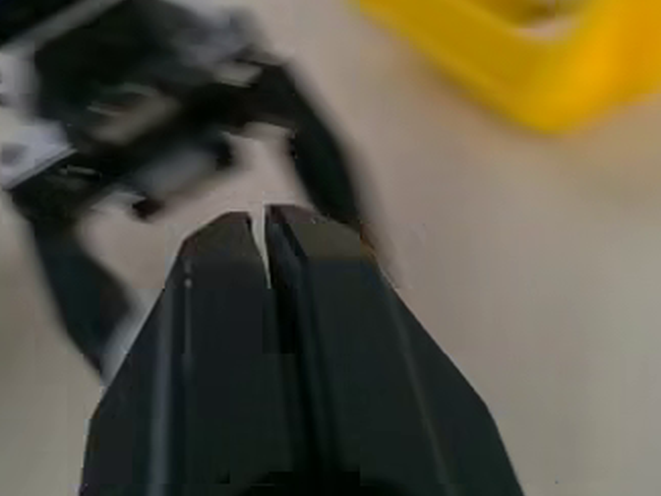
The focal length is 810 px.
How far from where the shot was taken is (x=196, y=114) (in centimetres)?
19.7

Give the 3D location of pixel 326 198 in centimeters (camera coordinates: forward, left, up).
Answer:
(20.8, 0.1, 1.3)

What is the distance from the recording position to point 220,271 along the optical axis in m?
0.073

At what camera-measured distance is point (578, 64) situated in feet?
0.969

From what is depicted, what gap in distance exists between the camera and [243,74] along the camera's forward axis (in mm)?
194

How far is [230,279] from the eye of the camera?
7.3 centimetres

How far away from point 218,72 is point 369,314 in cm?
13.1

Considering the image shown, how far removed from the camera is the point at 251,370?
0.212ft

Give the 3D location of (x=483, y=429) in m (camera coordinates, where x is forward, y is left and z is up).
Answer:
(0.067, -0.012, -0.014)

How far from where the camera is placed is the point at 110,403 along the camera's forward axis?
0.066 m

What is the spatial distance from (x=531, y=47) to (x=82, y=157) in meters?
0.169

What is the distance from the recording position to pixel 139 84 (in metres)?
0.184

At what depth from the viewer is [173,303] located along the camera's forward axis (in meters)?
0.070

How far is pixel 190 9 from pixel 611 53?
17.8 cm

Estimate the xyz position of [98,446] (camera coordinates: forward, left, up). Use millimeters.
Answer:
(62, 18, -16)

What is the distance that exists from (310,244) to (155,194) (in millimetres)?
131
